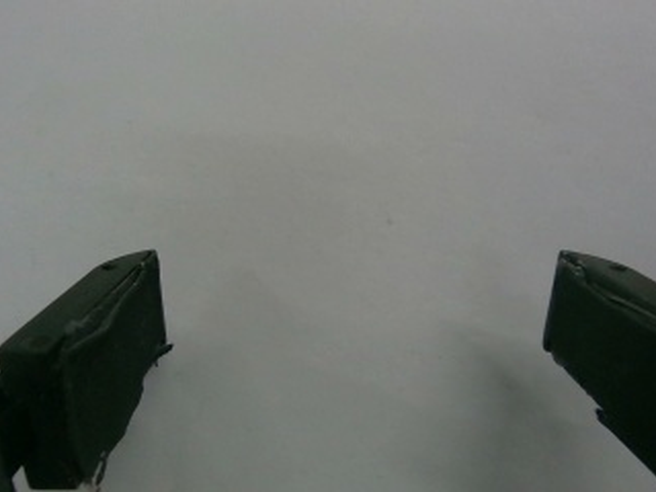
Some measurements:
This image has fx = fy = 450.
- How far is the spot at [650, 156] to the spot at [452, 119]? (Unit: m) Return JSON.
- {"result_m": 0.072}
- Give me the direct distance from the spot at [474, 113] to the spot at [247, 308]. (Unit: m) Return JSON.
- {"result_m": 0.111}
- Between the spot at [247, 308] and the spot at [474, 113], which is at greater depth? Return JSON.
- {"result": "spot at [474, 113]"}
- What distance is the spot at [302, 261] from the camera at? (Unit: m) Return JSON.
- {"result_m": 0.130}
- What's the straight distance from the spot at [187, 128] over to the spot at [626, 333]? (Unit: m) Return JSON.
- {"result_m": 0.136}
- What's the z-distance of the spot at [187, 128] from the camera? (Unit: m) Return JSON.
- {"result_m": 0.151}
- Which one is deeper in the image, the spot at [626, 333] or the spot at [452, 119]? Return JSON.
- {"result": "spot at [452, 119]"}
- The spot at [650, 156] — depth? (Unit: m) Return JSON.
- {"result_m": 0.163}
